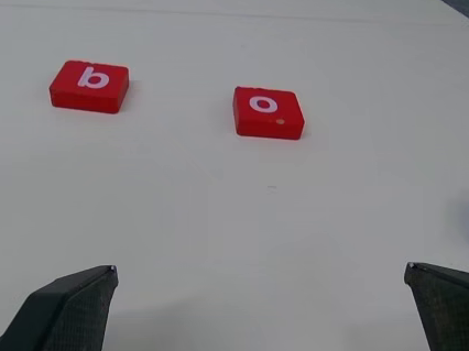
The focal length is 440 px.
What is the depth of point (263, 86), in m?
0.249
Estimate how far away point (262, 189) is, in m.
0.184
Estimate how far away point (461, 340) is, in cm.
8.1
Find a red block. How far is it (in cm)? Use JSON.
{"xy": [93, 87], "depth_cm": 20.7}
